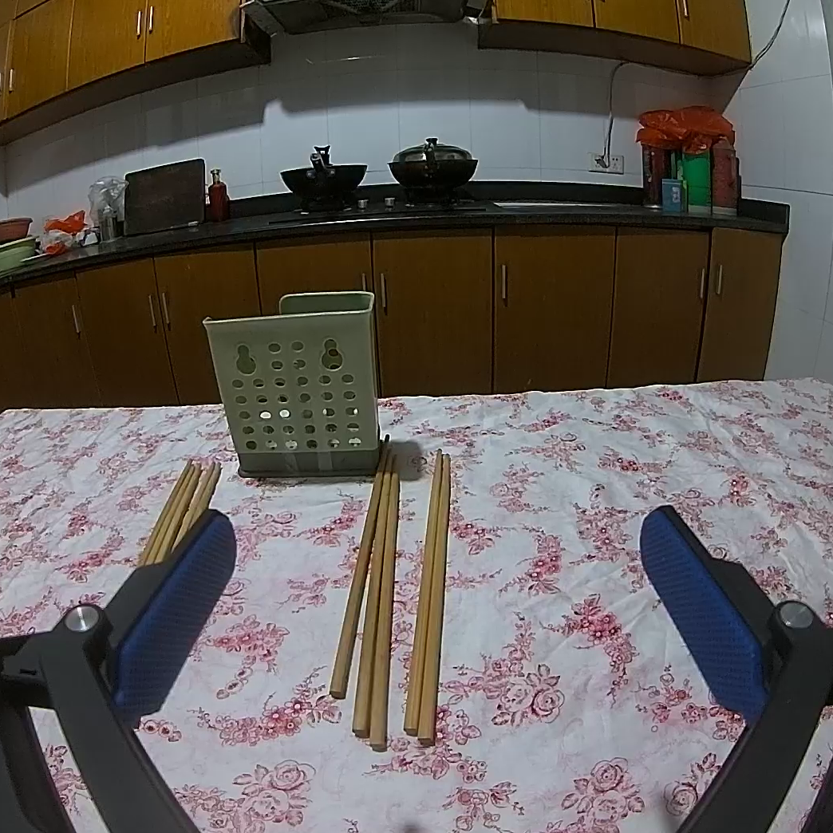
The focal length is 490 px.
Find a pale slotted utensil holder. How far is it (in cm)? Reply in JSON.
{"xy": [298, 371], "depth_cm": 37.3}
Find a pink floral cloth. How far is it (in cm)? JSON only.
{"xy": [582, 731], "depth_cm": 18.7}
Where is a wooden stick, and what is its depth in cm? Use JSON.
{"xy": [343, 662], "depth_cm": 23.3}
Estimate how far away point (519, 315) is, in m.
1.601
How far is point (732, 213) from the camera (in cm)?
177.1
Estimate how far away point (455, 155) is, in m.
1.577
